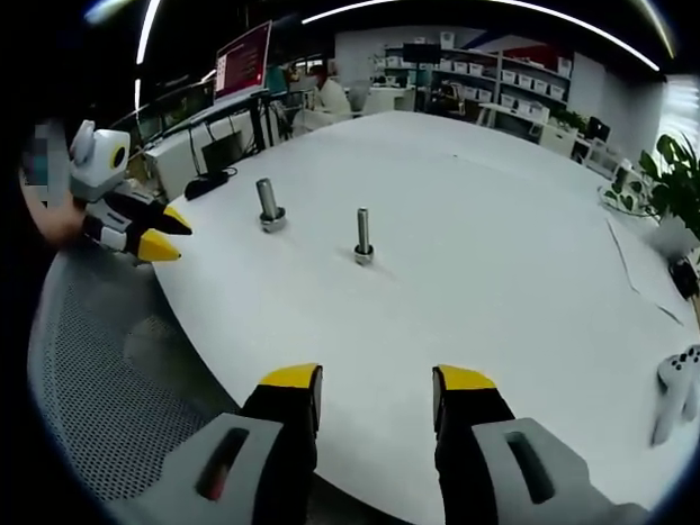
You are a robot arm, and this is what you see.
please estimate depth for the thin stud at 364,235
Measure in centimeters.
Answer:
22.4 cm
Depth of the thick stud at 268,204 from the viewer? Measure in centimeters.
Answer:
28.2 cm
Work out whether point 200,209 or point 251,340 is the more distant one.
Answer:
Point 200,209
